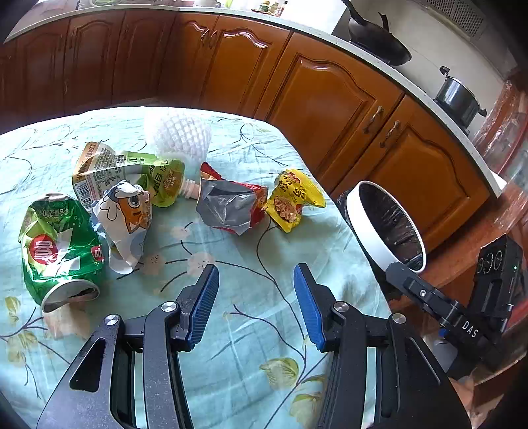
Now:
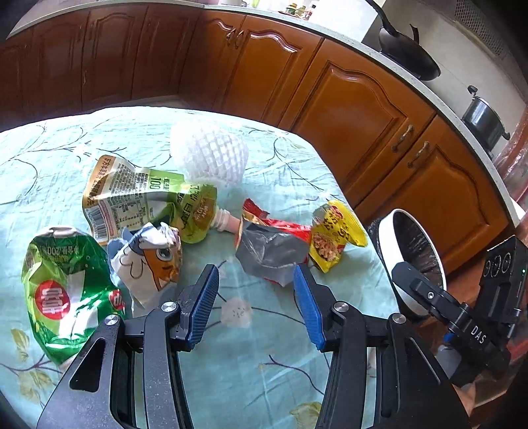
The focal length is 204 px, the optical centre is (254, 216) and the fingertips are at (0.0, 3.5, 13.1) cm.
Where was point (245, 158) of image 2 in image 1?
[207, 138]
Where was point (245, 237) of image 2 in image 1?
[209, 202]
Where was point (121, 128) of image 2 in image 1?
[104, 124]
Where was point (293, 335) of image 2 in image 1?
[257, 288]
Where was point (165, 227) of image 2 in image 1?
[136, 187]
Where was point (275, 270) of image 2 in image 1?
[236, 227]
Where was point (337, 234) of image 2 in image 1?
[293, 194]
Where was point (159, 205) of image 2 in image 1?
[135, 177]
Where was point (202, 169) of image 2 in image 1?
[169, 145]
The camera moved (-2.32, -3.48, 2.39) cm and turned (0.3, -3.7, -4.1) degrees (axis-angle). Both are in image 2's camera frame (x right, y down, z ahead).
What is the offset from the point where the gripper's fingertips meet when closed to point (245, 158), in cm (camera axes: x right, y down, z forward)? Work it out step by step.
Match in image 1: (207, 138)
Lens distortion: too large to triangulate
Depth ≈ 19.3 cm
Right of the camera = (x - centre x) × depth / focal length = (245 - 254) × 19.3 / 204 = -0.9 cm
Down from the camera = (y - centre y) × depth / focal length = (158 - 216) × 19.3 / 204 = -5.5 cm
Offset = (right, down, depth) - fingertips = (-0.9, -5.5, 19.3) - (0.0, 3.5, 13.1) = (-0.9, -9.0, 6.2) cm
Between the fingers? no
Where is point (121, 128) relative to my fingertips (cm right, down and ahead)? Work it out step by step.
Match in image 1: (104, 124)
Lens distortion: too large to triangulate
Depth ≈ 21.7 cm
Right of the camera ≈ -18.2 cm
Down from the camera ≈ -12.2 cm
Offset = (right, down, depth) - fingertips = (-18.2, -12.2, 21.7) - (0.0, 3.5, 13.1) = (-18.2, -15.7, 8.6) cm
Between the fingers? no
